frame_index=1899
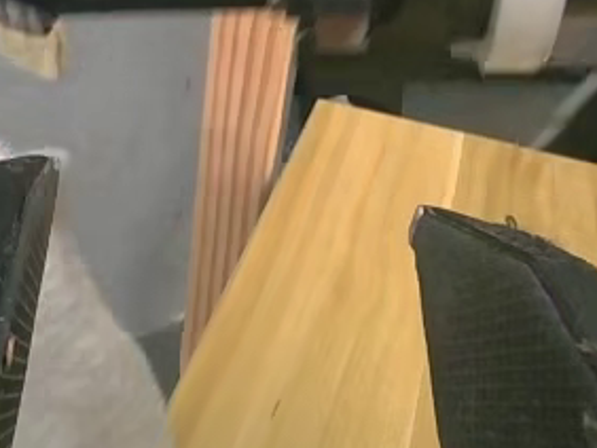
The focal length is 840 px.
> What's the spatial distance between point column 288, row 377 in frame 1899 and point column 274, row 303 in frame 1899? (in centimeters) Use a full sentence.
Measured point to point, point column 288, row 377 in frame 1899 and point column 274, row 303 in frame 1899 are 5.4 centimetres apart.
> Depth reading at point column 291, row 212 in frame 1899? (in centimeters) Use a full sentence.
The camera sees point column 291, row 212 in frame 1899 at a depth of 52.6 centimetres.
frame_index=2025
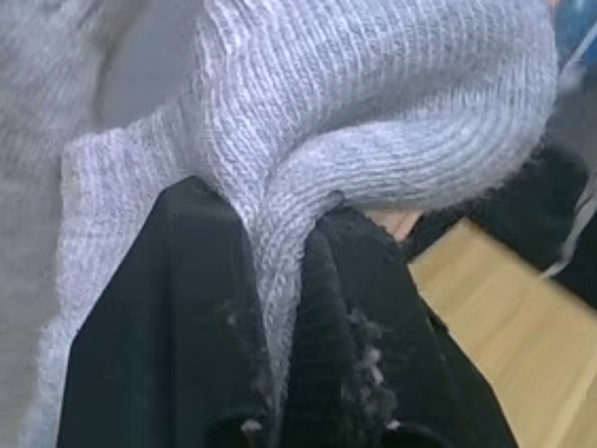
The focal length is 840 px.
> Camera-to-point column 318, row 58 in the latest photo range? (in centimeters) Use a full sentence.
The camera sees point column 318, row 58 in the latest photo at a depth of 9.2 centimetres.
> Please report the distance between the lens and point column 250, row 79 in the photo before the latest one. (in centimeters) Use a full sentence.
Point column 250, row 79 in the photo before the latest one sits 53.0 centimetres from the camera.
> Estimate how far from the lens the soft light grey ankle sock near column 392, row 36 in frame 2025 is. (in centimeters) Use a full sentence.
Seen from the camera, the soft light grey ankle sock near column 392, row 36 in frame 2025 lies at a depth of 9.5 centimetres.
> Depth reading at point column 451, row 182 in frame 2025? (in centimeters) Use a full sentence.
The distance between the lens and point column 451, row 182 in frame 2025 is 9.8 centimetres.
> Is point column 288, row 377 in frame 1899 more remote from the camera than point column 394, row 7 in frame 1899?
yes
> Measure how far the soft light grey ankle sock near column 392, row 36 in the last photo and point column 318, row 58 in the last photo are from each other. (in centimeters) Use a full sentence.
Between the soft light grey ankle sock near column 392, row 36 in the last photo and point column 318, row 58 in the last photo, the distance is 0.9 centimetres.
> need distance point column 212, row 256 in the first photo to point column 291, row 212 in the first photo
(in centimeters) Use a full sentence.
In the real scene, point column 212, row 256 in the first photo and point column 291, row 212 in the first photo are separated by 13.3 centimetres, point to point.
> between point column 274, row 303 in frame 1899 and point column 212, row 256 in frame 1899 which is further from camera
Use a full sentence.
Ranking point column 274, row 303 in frame 1899 and point column 212, row 256 in frame 1899 by depth, the farther comes out as point column 212, row 256 in frame 1899.
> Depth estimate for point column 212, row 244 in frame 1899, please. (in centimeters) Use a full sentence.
The distance from the camera to point column 212, row 244 in frame 1899 is 63.4 centimetres.
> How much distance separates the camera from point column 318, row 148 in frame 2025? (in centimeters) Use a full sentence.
Point column 318, row 148 in frame 2025 is at a depth of 9.1 centimetres.
